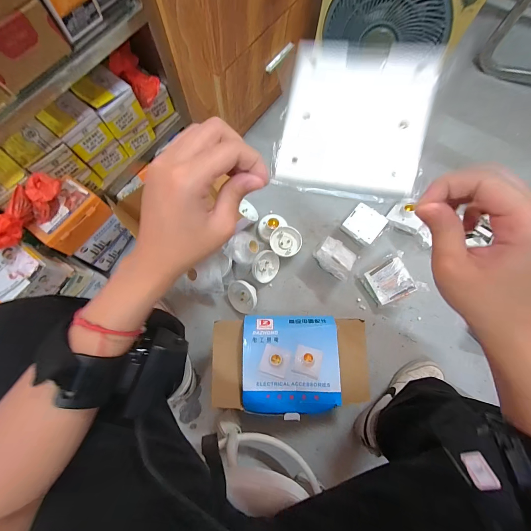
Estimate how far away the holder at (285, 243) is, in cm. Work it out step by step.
Edges: (269, 241), (302, 241)
Real size: about 8.6 cm
Size in the image = 302 - 269 = 33 px
Focal length: about 270 px
Distance = focal length * real size / size in the image = 270 * 8.6 / 33 = 70.4 cm
